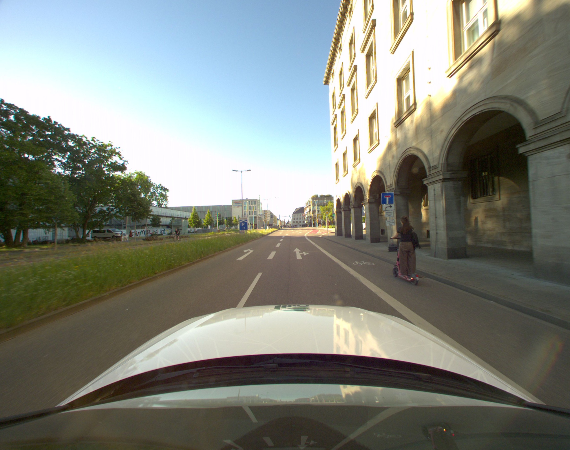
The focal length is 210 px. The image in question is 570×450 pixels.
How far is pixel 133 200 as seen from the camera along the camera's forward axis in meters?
28.5

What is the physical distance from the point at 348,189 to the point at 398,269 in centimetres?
1541

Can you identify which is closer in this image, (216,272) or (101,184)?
(216,272)

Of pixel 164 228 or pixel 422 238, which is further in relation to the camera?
pixel 164 228

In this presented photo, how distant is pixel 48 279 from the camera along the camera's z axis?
394 centimetres

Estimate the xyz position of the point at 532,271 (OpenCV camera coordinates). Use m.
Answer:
(5.77, 1.12, 5.06)

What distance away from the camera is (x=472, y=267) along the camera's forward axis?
630 centimetres

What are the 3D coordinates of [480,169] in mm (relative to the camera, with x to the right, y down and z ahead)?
(10422, -2898, 11582)

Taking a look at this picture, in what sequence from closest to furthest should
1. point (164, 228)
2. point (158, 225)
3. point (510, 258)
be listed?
point (510, 258), point (158, 225), point (164, 228)

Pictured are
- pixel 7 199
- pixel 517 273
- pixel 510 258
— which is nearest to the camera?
pixel 517 273

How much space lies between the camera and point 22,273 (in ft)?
15.0

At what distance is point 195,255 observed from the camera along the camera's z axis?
369 inches

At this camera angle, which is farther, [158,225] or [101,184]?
[158,225]

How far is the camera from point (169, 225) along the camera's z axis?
223 ft

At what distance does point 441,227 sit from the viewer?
8.00m

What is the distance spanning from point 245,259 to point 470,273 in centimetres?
800

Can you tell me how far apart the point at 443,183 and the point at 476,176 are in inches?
183

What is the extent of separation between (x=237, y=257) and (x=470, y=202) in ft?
39.4

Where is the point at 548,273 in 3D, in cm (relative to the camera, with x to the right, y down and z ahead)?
(573, 109, 470)

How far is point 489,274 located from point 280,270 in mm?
5723

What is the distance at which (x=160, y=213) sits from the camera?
222 feet

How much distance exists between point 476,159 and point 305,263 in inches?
391

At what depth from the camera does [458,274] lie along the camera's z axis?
5.66 metres
